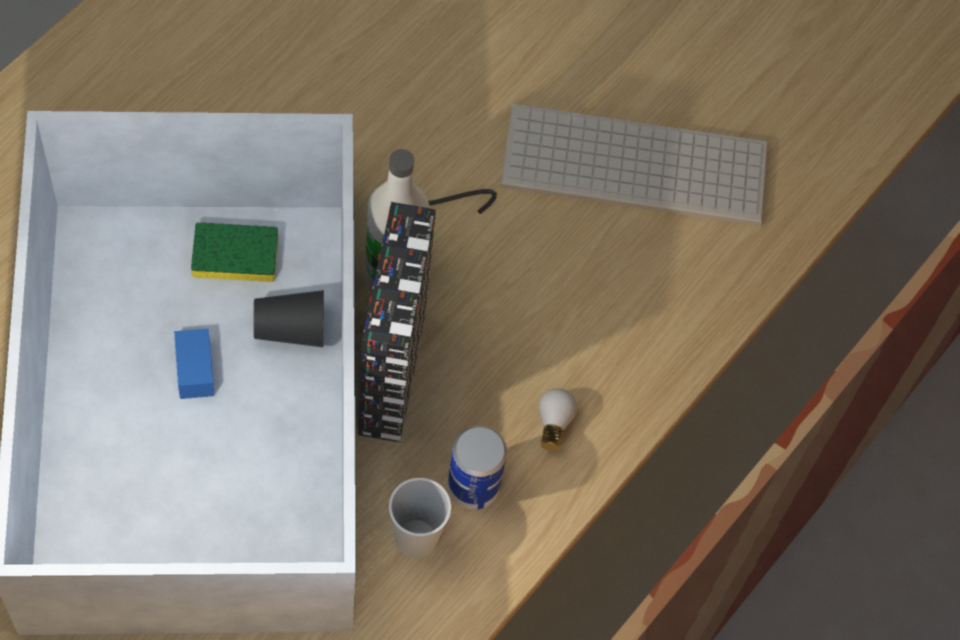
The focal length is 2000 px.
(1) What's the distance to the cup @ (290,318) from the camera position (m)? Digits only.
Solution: 2.53
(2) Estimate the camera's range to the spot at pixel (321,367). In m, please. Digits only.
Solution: 2.58
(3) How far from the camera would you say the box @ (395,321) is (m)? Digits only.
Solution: 2.30
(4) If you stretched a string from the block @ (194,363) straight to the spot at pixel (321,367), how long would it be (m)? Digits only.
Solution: 0.17
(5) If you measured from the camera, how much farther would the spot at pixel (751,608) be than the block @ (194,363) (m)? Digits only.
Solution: 0.77
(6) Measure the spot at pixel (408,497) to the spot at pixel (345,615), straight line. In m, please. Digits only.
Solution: 0.17
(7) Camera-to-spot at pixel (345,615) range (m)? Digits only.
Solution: 2.37
